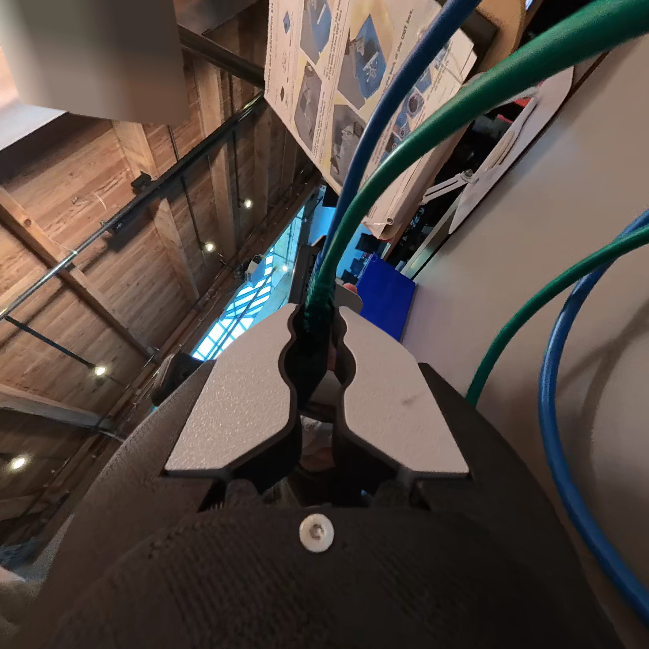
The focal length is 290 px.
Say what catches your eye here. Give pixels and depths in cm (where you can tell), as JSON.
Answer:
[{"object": "table", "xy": [522, 248], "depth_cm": 25.6}, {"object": "green cord", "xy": [459, 102]}, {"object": "switch", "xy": [302, 276], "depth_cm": 20.8}]

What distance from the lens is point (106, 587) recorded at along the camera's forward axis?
0.042 meters

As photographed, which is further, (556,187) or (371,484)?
(556,187)

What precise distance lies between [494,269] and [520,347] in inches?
4.80

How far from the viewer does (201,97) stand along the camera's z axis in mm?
3493

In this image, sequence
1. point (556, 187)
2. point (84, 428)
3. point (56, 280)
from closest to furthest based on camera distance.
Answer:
point (556, 187)
point (56, 280)
point (84, 428)

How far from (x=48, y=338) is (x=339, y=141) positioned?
13.358 ft

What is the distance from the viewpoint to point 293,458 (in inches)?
2.99

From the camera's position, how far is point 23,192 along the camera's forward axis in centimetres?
229.0

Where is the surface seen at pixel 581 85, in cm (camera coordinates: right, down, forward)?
(26.4, -24.5, 31.5)

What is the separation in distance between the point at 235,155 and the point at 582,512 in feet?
18.412

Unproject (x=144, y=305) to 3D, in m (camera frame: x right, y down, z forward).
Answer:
(-2.777, -0.274, 4.448)

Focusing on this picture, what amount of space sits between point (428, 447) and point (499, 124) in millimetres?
1700

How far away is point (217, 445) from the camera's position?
0.067 meters

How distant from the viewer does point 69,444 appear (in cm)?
426.4

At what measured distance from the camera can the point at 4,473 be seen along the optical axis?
3.413 metres

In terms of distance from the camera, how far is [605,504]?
10.4 cm

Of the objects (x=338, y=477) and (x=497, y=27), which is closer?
(x=338, y=477)
